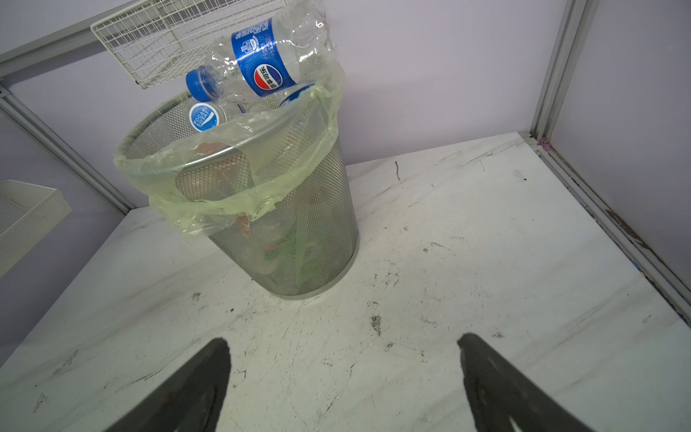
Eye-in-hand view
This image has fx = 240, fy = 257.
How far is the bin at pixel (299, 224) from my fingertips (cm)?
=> 21.3 centimetres.
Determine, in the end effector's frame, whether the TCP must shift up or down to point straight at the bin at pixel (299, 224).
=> Down.
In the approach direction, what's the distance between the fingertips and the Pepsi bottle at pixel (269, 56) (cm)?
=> 19.6 centimetres.
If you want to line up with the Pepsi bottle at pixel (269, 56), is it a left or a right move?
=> Left.
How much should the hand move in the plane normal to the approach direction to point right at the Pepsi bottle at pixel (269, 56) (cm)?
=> Left: 6.3 centimetres, up: 10.4 centimetres.
